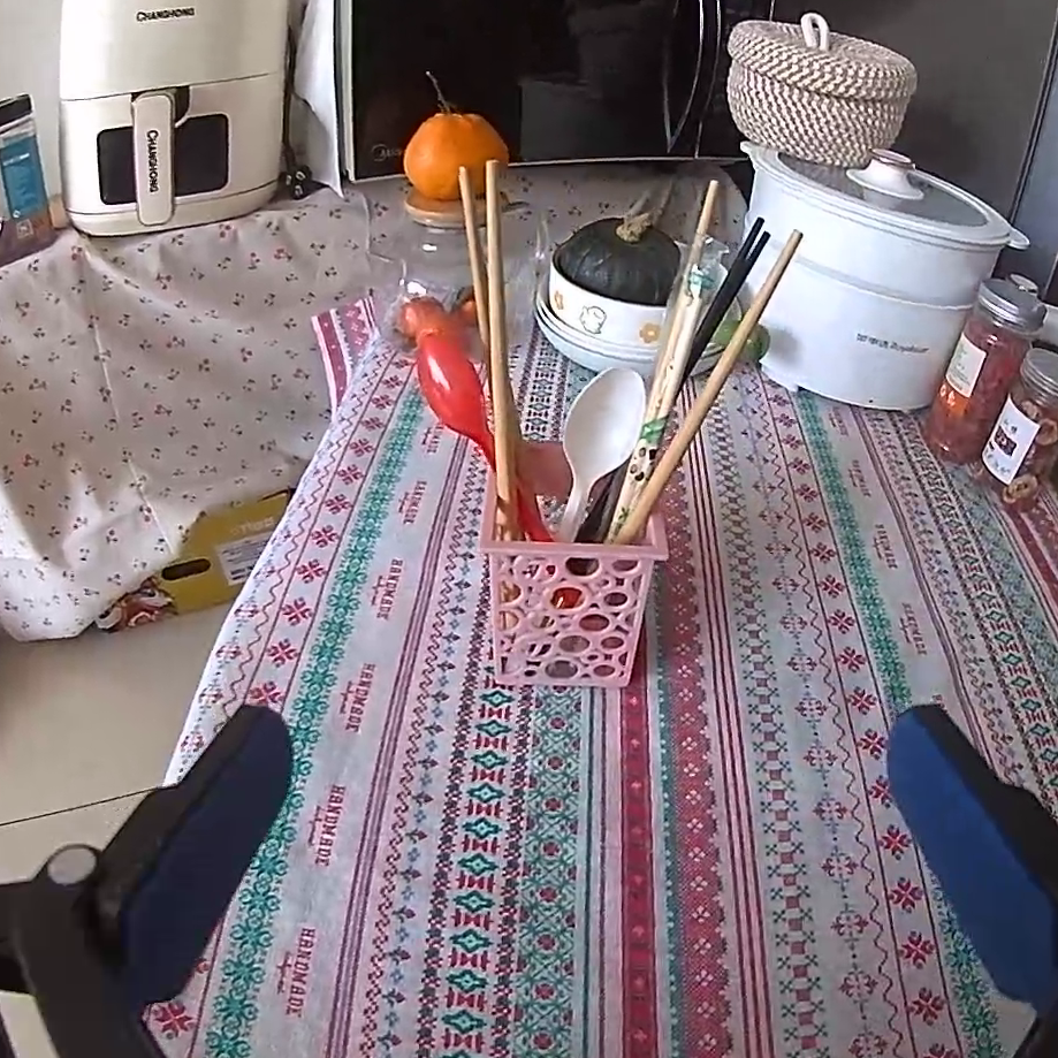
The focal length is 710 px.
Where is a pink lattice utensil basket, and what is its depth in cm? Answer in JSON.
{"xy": [563, 604], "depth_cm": 30.8}
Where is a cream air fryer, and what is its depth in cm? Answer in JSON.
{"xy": [173, 28], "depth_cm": 41.6}
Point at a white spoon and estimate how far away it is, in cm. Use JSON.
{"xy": [602, 428], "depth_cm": 32.0}
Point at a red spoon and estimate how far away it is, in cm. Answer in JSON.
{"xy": [448, 377], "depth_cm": 28.0}
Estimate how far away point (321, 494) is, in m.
0.427
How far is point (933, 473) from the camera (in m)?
0.507
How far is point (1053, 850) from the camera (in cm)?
6.6
